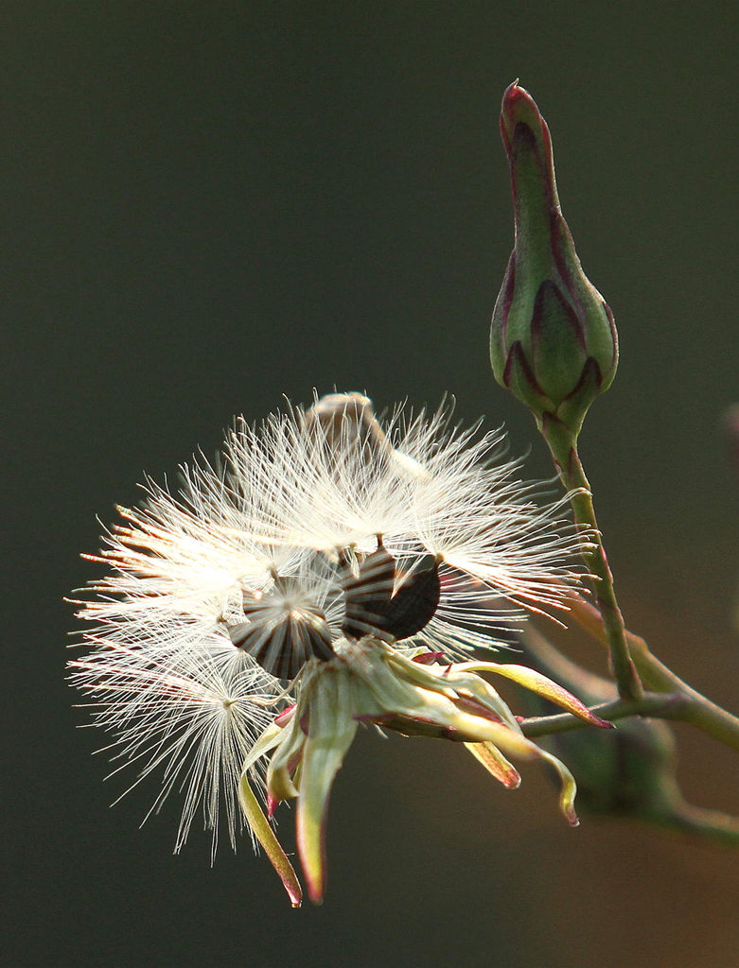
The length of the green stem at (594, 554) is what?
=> The actual length of the green stem at (594, 554) is close to 0.011 m.
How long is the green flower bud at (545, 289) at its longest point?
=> In the real world, the longest dimension of the green flower bud at (545, 289) is about 0.013 m.
